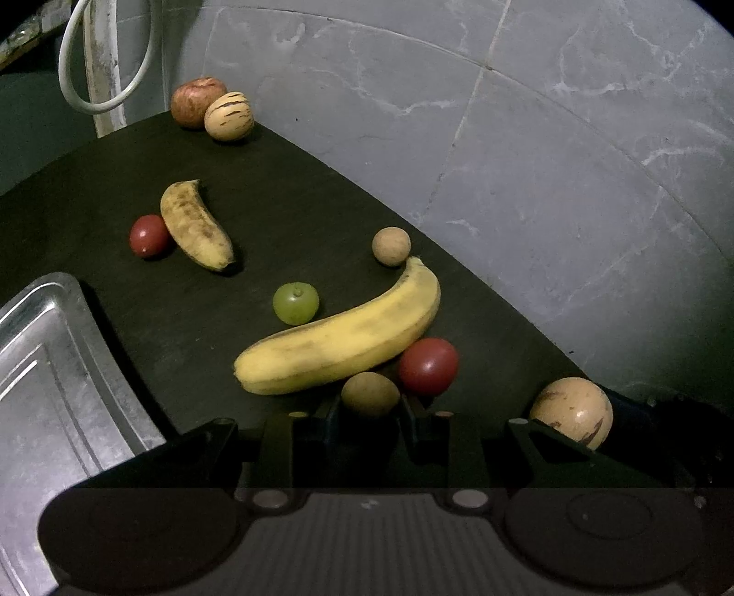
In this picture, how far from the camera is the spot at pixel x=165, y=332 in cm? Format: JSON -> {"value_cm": 17.2}
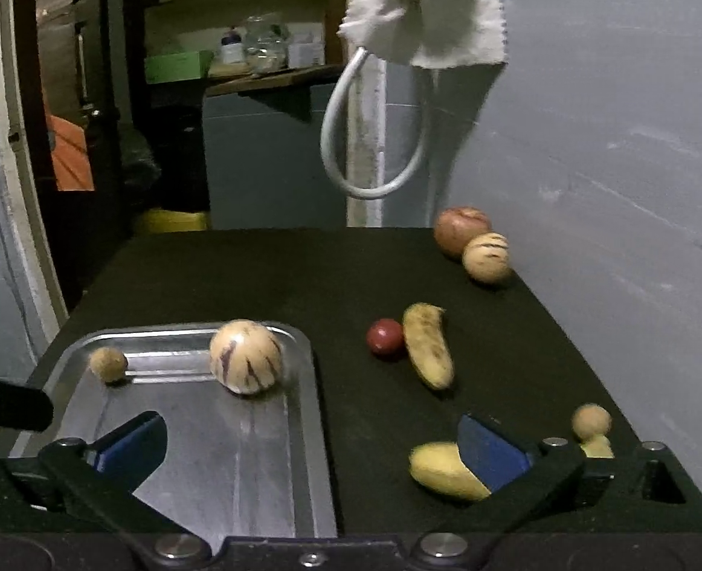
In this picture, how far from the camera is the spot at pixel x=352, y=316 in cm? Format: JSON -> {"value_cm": 40.6}
